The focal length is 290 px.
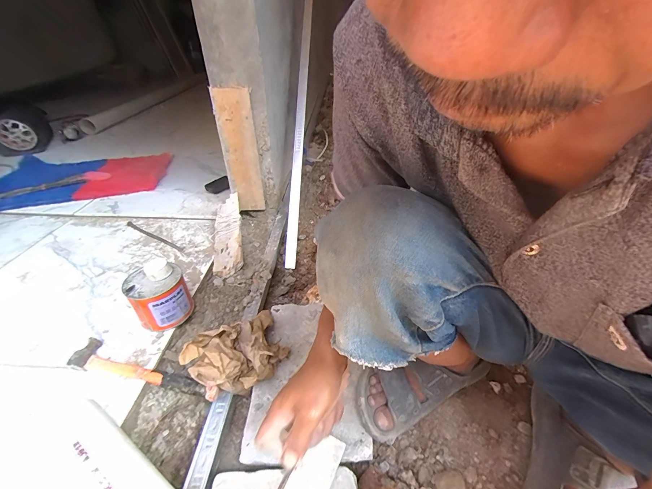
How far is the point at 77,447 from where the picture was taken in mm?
338

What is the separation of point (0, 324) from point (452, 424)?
33.54 inches

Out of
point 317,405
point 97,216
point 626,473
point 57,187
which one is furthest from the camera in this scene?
point 57,187

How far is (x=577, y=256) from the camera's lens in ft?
0.635

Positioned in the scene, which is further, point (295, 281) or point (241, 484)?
point (295, 281)

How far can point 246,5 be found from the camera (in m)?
0.623

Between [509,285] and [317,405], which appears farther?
[317,405]

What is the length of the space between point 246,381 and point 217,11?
75.2 cm

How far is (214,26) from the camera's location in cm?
64.1

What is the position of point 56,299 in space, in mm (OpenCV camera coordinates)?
(-575, 117, 619)

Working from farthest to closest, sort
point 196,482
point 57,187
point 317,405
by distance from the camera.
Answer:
point 57,187 → point 196,482 → point 317,405

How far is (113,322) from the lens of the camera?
0.569 meters

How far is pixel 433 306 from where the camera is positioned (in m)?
0.200

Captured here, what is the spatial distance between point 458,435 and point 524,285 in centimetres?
34.6

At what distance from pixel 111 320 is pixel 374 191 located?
0.609 m

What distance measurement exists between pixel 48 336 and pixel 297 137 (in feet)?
2.500

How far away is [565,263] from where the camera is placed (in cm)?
20.1

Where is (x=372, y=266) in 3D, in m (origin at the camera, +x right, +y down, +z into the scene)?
(0.032, 0.015, 0.198)

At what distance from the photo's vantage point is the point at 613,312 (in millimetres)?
184

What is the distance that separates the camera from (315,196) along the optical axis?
1.105 m

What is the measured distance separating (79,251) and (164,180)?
0.403 metres

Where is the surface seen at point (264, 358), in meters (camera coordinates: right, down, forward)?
(-0.100, 0.186, 0.474)

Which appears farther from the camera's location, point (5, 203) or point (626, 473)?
point (5, 203)
